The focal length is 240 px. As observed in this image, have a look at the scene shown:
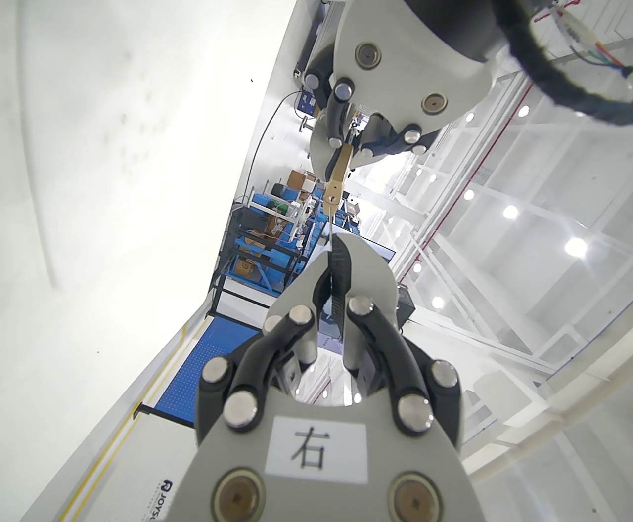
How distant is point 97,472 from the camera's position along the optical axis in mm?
1707

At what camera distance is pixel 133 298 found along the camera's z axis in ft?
1.009

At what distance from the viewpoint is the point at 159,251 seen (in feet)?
1.059

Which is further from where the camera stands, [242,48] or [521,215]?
[521,215]

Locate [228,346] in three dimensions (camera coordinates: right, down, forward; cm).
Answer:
(-131.6, 137.9, 327.3)

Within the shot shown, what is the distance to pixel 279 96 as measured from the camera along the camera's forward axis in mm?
2543

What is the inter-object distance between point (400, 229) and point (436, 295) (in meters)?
2.076

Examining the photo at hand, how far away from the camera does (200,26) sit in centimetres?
21.1

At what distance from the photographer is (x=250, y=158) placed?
8.315 feet

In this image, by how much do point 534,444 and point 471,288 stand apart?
282.8 centimetres

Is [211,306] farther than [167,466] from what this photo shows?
Yes

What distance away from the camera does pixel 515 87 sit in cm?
494.2

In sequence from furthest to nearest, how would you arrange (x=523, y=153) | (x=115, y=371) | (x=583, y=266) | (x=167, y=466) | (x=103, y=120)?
(x=523, y=153) > (x=583, y=266) > (x=167, y=466) > (x=115, y=371) > (x=103, y=120)

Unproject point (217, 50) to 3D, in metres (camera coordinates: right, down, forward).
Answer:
(-0.119, -0.226, 0.251)

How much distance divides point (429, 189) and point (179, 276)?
721.3 centimetres

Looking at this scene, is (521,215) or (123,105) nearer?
(123,105)

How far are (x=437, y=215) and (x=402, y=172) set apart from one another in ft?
5.170

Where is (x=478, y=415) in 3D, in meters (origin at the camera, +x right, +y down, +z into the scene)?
(3.286, 3.494, 4.689)

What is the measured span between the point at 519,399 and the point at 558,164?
4.095 meters

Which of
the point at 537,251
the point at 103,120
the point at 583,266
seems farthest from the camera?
the point at 537,251

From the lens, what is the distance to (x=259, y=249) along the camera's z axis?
3.030m

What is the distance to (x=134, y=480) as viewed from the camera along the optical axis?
1790 mm

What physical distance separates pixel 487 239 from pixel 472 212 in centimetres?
83.4
